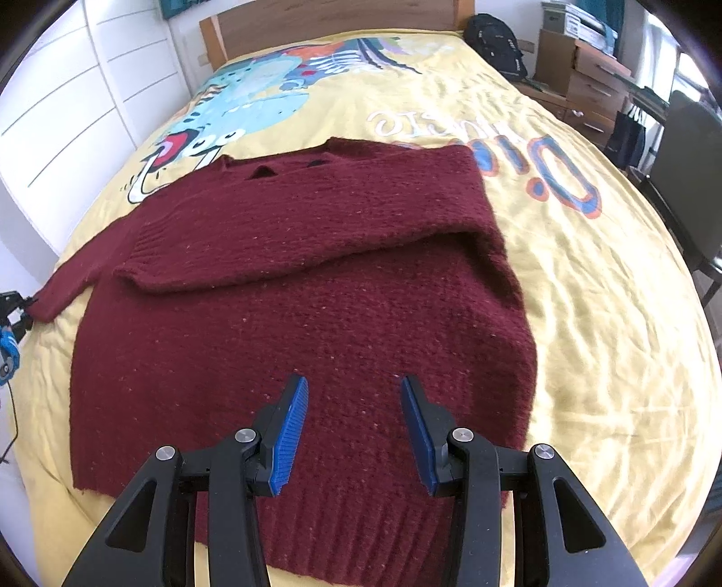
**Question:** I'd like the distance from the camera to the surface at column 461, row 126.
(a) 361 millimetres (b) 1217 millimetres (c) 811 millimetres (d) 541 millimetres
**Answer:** a

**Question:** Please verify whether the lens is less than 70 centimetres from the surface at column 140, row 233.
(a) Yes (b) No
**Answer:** a

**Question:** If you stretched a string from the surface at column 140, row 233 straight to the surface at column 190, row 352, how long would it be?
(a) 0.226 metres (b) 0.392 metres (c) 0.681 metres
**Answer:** a

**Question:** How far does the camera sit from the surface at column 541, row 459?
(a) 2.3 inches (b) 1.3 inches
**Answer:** a

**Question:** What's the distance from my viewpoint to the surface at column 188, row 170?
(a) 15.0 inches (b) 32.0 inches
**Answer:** a

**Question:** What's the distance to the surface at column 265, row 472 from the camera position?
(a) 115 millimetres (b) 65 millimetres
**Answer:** b

